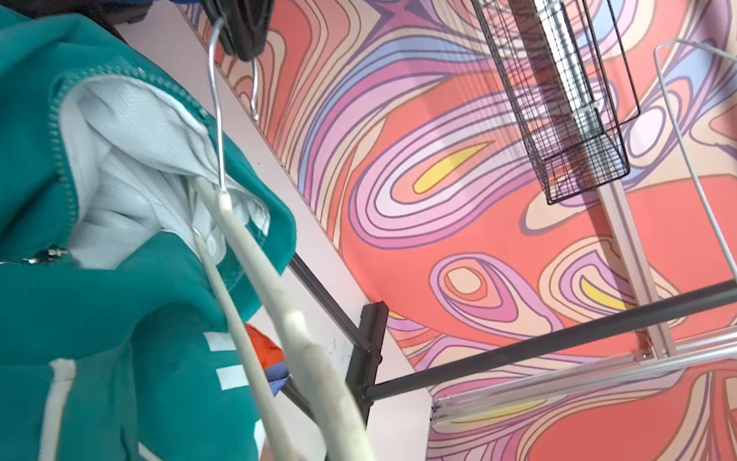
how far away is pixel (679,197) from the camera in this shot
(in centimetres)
About 59.9 centimetres
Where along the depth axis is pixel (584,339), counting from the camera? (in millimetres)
About 442 millimetres
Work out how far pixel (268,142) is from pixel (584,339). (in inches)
About 22.7 inches
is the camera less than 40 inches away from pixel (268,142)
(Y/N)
Y
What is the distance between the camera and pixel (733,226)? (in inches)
About 23.3 inches
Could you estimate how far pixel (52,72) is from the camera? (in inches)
About 7.8 inches
